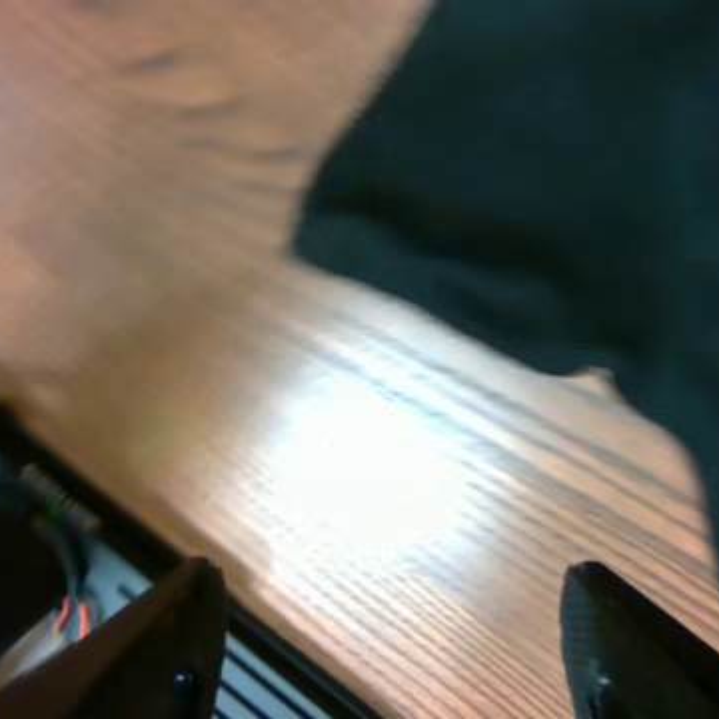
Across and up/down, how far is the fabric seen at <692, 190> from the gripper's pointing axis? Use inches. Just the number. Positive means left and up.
-3.8, 1.3
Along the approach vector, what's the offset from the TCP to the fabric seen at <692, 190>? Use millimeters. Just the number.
141
